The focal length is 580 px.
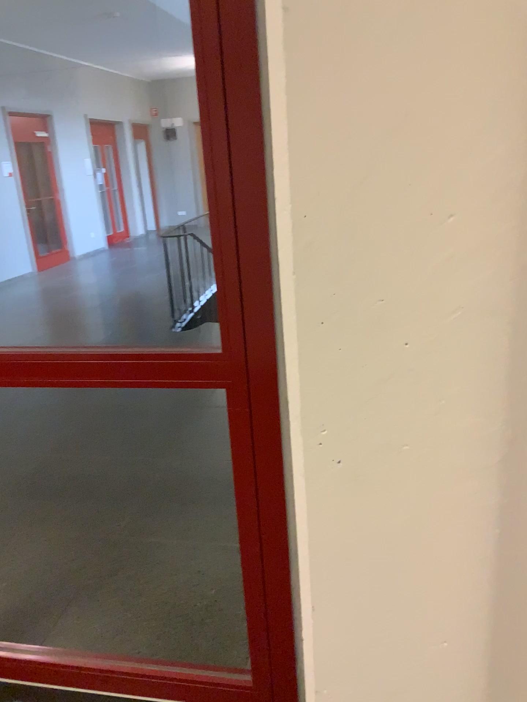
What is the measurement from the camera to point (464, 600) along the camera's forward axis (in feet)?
2.38

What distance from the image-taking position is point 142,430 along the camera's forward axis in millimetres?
3514

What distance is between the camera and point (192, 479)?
2.96 m

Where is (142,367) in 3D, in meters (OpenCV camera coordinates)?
(-0.29, 0.06, 1.39)

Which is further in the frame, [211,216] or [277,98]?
[211,216]

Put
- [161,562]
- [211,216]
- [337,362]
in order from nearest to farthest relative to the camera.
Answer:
[337,362], [211,216], [161,562]

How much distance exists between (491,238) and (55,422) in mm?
3523

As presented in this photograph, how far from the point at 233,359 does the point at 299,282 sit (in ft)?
2.39

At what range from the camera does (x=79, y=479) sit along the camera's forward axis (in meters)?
3.00

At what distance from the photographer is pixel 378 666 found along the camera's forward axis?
0.78m

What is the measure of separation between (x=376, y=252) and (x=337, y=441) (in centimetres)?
23

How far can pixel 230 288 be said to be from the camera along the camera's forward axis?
1.30 metres

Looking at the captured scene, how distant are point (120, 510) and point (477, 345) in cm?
240

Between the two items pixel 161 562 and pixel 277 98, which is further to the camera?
pixel 161 562

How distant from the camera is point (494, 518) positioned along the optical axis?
686mm

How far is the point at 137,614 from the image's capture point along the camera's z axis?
2082mm

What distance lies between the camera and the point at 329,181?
23.6 inches

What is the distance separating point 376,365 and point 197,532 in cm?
207

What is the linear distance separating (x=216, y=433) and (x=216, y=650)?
1643 millimetres

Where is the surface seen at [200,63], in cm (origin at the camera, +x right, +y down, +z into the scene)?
(-12, -56, 117)

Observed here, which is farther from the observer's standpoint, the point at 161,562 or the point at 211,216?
the point at 161,562

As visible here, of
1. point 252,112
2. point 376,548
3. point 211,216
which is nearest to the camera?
point 376,548

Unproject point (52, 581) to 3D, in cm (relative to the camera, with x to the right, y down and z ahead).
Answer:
(-82, 93, 228)
